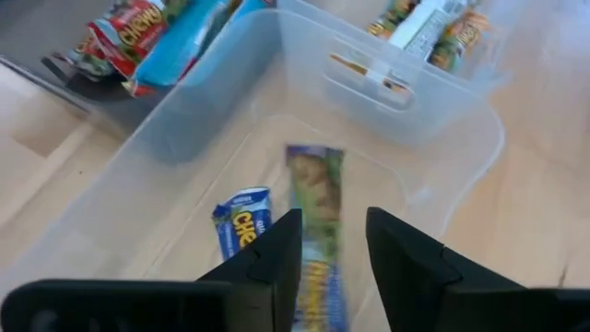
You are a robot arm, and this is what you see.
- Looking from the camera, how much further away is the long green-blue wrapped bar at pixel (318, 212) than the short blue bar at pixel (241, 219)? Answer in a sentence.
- The long green-blue wrapped bar at pixel (318, 212) is farther by 30 mm.
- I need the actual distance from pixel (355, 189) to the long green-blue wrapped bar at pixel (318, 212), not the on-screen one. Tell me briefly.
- 31 mm or so.
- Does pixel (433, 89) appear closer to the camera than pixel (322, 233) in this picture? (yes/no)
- Yes.
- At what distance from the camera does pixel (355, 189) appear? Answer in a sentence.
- I'd estimate 203 mm.
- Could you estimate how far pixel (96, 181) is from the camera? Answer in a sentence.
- The camera is 194 mm from pixel (96, 181).
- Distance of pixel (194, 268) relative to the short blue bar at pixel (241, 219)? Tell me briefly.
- Close to 46 mm.
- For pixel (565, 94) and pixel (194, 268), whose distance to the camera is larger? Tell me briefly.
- Pixel (565, 94), by depth.
